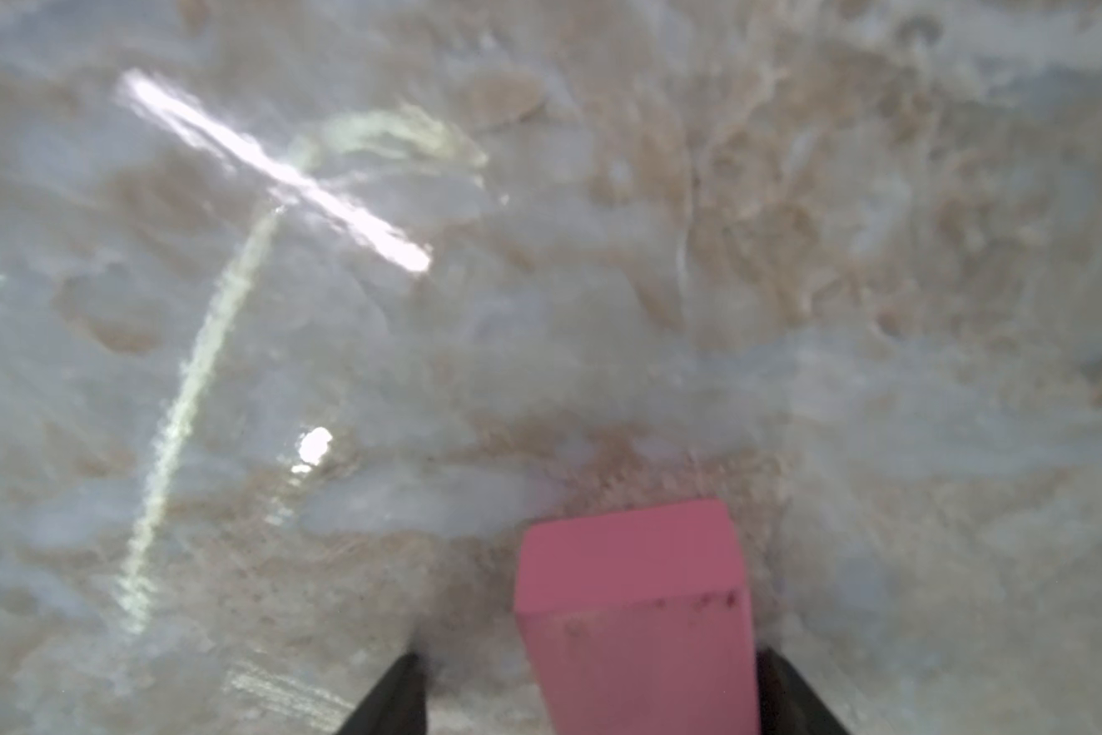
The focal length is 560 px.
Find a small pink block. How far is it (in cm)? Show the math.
Position in the image: (631, 605)
Opposite edges: (545, 698), (754, 672)
Span in pixels = √((754 - 545)² + (698 - 672)²) = 211 px
Actual span ≈ 2.7 cm
Distance from the camera = focal length · actual span / span in pixels = 560 · 2.7 / 211 = 7.2 cm
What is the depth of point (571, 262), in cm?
6.3
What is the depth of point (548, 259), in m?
0.06
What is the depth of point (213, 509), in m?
0.08
